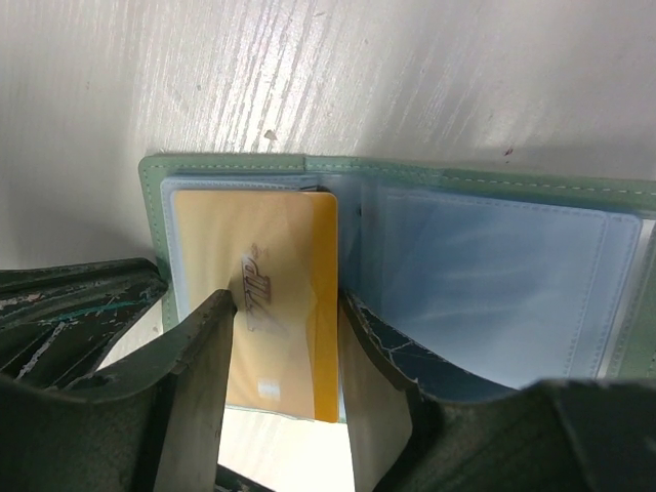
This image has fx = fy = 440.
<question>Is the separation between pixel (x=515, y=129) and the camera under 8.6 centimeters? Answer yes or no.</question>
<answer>No.</answer>
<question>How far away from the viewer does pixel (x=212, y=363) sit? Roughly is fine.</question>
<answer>The scene depth at pixel (x=212, y=363) is 10 centimeters.</answer>
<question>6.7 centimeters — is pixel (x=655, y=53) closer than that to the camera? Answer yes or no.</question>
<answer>No.</answer>
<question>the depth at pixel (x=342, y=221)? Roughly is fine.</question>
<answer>Pixel (x=342, y=221) has a depth from the camera of 14 centimeters.</answer>
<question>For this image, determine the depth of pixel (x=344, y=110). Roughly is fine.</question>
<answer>The distance from the camera to pixel (x=344, y=110) is 13 centimeters.</answer>
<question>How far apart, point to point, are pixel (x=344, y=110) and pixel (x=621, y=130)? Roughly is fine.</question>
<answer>The direct distance between pixel (x=344, y=110) and pixel (x=621, y=130) works out to 7 centimeters.</answer>
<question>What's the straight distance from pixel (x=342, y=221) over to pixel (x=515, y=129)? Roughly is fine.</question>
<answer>Measured point to point, pixel (x=342, y=221) and pixel (x=515, y=129) are 5 centimeters apart.</answer>
